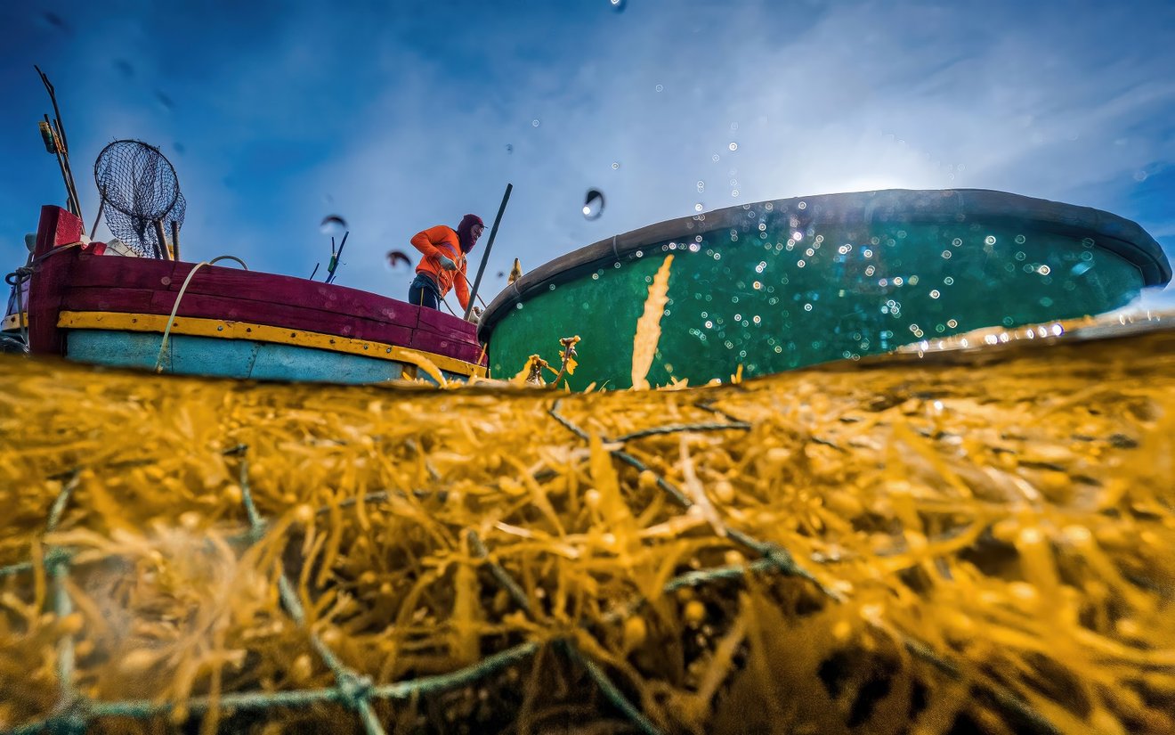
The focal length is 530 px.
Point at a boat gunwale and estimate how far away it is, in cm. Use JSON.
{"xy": [858, 213], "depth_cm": 148.3}
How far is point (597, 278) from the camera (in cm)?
186.1
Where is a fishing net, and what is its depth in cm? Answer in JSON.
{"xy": [139, 194], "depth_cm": 316.6}
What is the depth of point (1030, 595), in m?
0.53
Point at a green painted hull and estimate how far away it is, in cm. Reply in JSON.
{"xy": [819, 281], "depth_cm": 151.7}
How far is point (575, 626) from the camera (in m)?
0.56
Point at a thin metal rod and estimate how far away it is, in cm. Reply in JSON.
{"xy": [488, 250], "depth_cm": 385.0}
